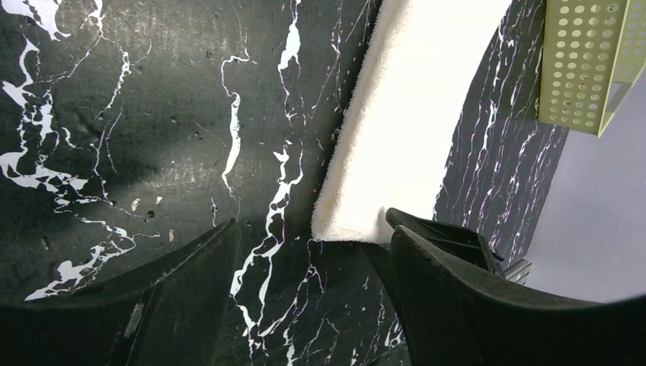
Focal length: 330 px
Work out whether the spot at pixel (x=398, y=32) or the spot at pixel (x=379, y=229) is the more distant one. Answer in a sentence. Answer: That's the spot at pixel (x=379, y=229).
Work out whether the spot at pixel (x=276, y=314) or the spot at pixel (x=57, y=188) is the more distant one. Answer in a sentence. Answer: That's the spot at pixel (x=276, y=314).
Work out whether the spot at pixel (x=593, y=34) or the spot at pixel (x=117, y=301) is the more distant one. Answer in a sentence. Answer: That's the spot at pixel (x=593, y=34).
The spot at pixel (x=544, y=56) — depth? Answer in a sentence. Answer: The spot at pixel (x=544, y=56) sits about 46.0 centimetres away.
